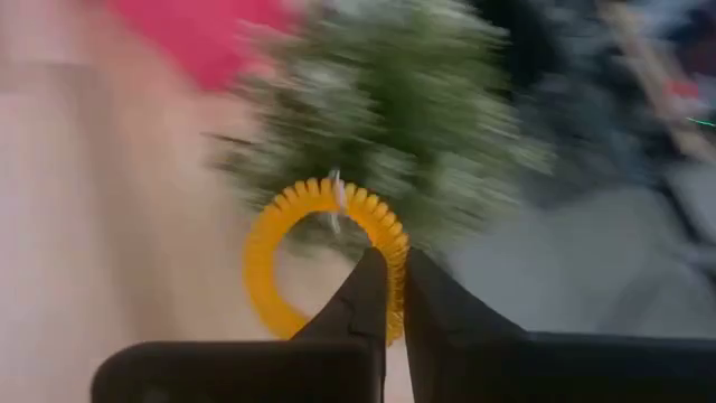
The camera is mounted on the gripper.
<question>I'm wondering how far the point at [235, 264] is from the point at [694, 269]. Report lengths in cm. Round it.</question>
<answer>The distance from the point at [694, 269] to the point at [235, 264] is 485 centimetres.</answer>
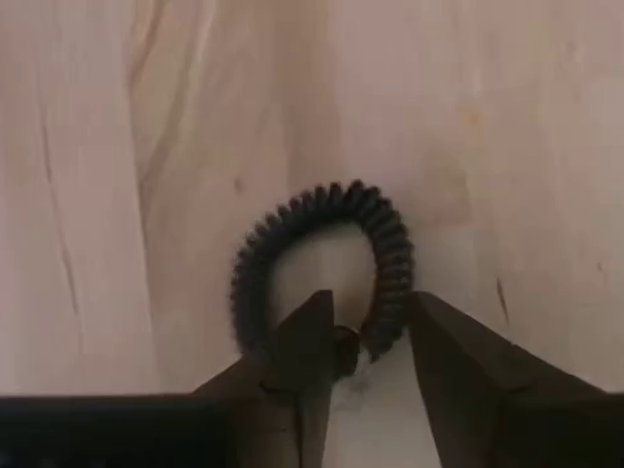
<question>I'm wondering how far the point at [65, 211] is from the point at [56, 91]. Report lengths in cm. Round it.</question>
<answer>The distance from the point at [56, 91] to the point at [65, 211] is 3 centimetres.</answer>
